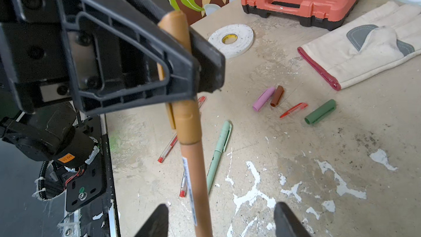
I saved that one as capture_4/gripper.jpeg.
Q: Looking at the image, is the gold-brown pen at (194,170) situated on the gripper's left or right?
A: Left
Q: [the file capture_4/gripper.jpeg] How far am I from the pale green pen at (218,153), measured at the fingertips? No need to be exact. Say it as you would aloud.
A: Twenty-four centimetres
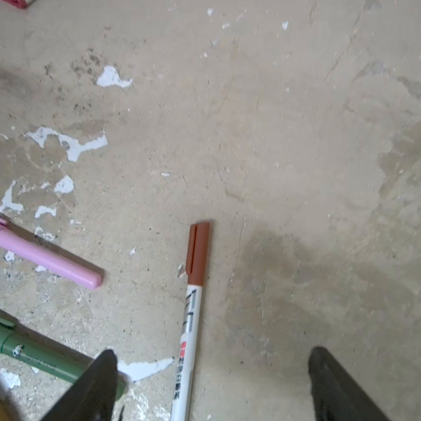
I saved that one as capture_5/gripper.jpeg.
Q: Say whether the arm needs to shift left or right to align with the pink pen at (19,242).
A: Left
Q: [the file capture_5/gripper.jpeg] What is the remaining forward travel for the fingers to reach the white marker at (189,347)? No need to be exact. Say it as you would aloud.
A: Six centimetres
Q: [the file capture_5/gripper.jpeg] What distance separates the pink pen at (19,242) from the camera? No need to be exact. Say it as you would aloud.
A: Twenty centimetres
